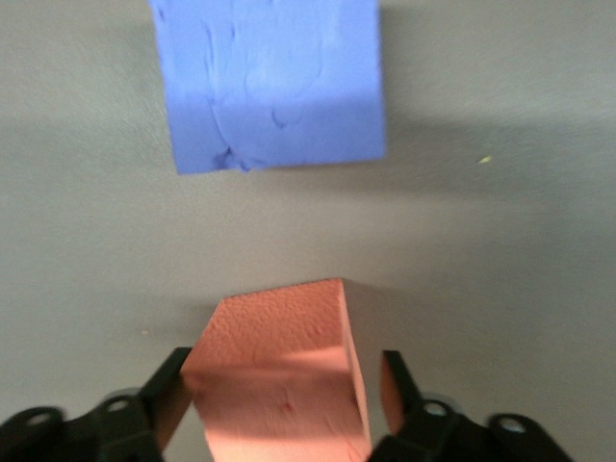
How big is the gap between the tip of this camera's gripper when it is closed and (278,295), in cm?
3.5

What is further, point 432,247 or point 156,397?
point 432,247

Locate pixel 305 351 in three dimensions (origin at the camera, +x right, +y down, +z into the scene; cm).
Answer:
(-0.2, 3.8, 12.3)

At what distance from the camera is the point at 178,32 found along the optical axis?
10.1 cm

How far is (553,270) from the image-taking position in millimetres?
172

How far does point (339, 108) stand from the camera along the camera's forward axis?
0.10 metres

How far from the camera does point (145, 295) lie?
0.19 meters

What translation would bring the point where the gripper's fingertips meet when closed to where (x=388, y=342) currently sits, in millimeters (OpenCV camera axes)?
(49, -9, 22)

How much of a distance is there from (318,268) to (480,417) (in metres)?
0.12

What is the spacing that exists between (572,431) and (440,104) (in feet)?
0.60

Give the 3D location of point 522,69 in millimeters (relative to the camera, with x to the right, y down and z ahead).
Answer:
(86, -67, 151)

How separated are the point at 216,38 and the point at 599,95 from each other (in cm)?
15.3

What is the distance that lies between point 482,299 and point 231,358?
0.12 meters

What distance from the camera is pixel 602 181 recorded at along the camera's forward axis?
0.527ft

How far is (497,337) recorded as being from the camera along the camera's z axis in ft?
0.60

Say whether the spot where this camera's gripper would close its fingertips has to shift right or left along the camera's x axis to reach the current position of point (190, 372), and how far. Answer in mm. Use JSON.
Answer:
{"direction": "left", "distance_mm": 31}

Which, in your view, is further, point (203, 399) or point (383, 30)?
point (383, 30)

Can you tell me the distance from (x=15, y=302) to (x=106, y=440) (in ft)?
0.46

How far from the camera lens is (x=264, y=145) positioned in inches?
4.26

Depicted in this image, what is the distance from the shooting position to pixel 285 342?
13.1 centimetres

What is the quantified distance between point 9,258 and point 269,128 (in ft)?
0.54

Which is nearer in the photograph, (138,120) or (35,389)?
(138,120)

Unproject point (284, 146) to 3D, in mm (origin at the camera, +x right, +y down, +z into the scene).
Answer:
(-8, -26, 108)

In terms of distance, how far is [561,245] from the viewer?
169 mm

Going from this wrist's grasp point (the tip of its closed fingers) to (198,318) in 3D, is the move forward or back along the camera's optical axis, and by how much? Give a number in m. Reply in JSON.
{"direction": "forward", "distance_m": 0.024}

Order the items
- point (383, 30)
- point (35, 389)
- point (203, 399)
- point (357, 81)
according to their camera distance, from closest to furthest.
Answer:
point (357, 81) < point (203, 399) < point (383, 30) < point (35, 389)

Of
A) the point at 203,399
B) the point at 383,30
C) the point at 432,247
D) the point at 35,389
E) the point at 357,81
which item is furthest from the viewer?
the point at 35,389
